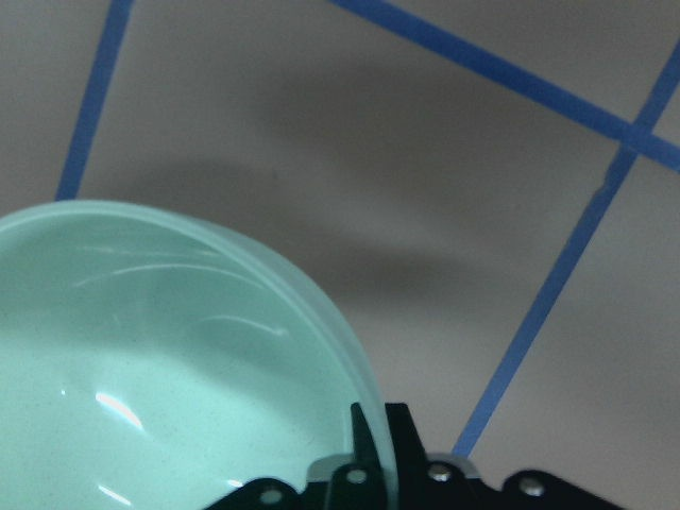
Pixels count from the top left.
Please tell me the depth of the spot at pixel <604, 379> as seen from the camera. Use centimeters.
Around 25.2 cm.
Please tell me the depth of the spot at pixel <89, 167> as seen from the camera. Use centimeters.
Around 23.4 cm.
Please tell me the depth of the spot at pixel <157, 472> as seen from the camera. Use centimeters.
Around 18.2 cm.
